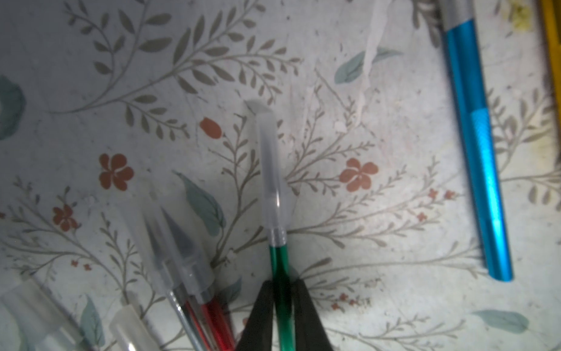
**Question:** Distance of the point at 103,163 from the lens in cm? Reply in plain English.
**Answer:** The depth is 8.6 centimeters.

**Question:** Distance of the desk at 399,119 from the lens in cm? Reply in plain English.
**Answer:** The depth is 7.5 centimeters.

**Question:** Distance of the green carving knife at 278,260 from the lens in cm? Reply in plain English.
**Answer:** The depth is 8.5 centimeters.

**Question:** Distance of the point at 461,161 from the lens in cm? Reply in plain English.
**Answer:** The depth is 7.7 centimeters.

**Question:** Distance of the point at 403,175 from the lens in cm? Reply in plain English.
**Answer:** The depth is 7.9 centimeters.

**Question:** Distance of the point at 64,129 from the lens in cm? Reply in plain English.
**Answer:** The depth is 8.4 centimeters.

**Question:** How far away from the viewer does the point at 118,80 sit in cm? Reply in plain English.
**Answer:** 7.8 centimeters, roughly.

